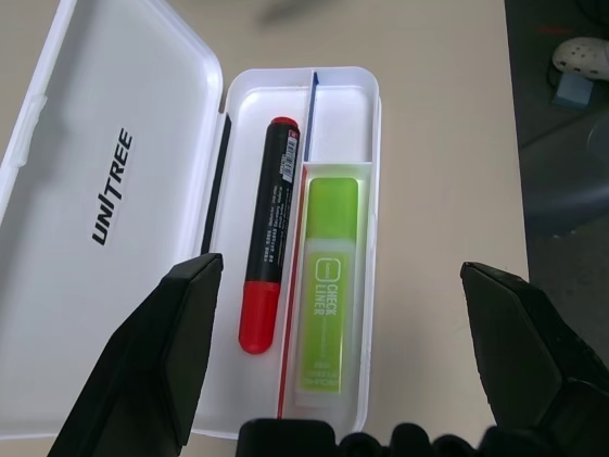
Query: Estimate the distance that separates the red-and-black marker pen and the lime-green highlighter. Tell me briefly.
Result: Between the red-and-black marker pen and the lime-green highlighter, the distance is 3.9 cm.
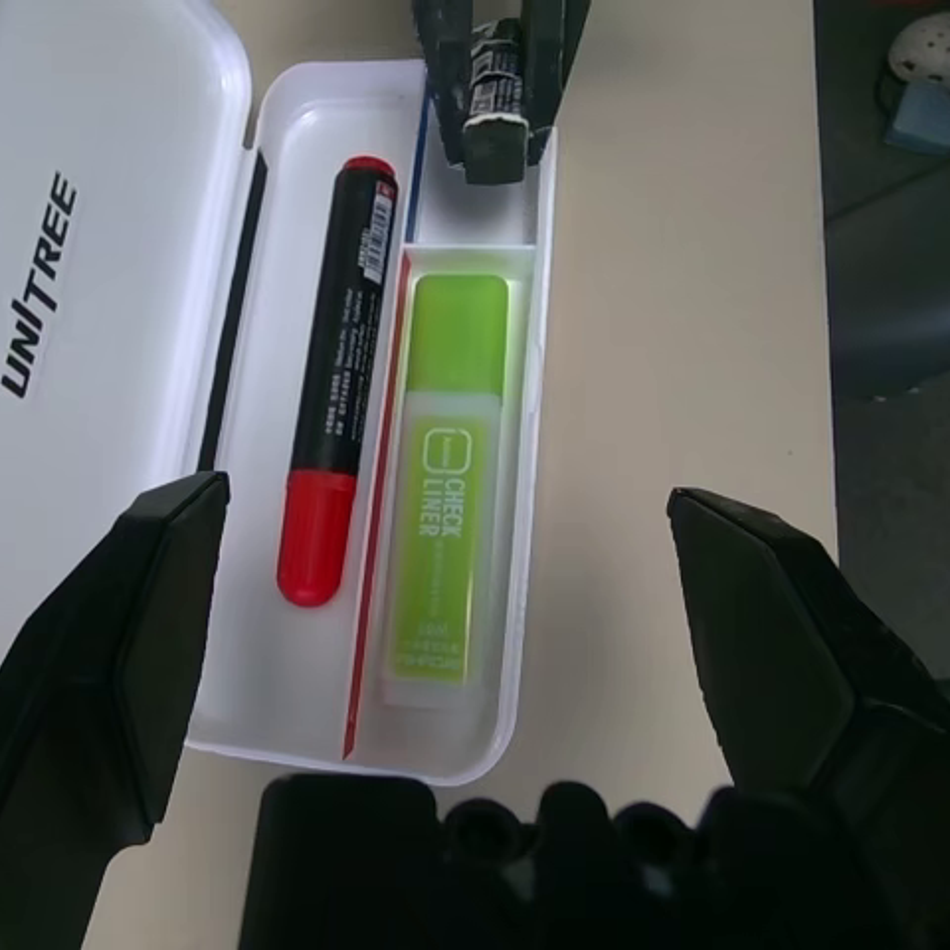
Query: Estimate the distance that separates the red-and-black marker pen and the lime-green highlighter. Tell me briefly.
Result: Between the red-and-black marker pen and the lime-green highlighter, the distance is 4.0 cm.
